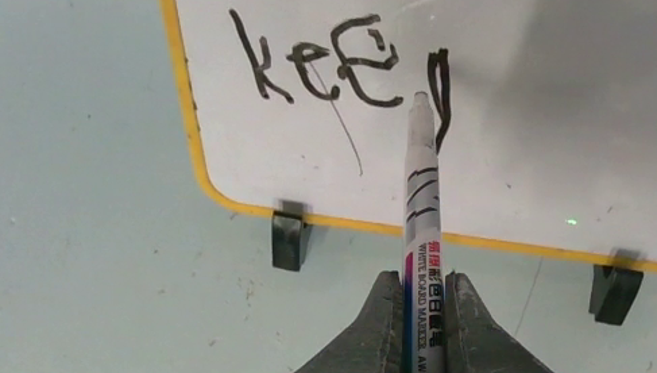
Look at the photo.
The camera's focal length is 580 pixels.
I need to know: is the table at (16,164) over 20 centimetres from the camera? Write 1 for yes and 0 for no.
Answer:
1
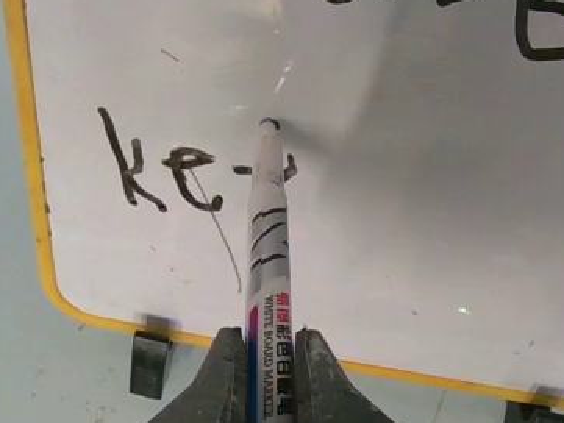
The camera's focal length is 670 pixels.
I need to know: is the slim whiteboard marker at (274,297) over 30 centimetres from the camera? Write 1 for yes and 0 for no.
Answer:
0
